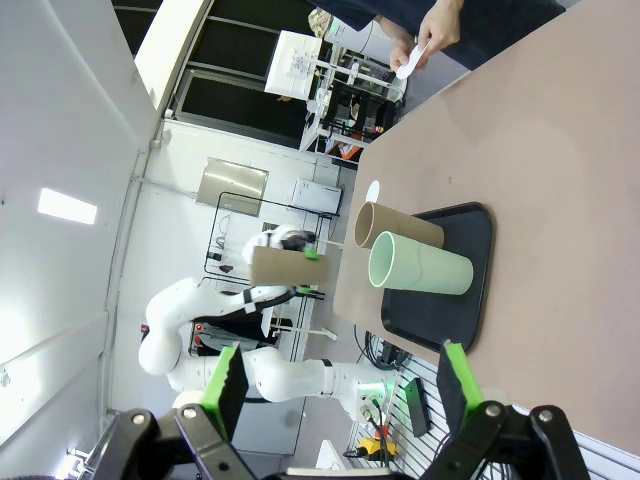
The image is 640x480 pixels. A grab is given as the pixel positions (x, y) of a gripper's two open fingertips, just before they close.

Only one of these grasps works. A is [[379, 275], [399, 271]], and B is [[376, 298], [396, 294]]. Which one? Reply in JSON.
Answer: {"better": "A", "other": "finger_hits_object"}

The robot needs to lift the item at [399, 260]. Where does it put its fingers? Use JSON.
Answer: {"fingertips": [[399, 291], [408, 233]]}

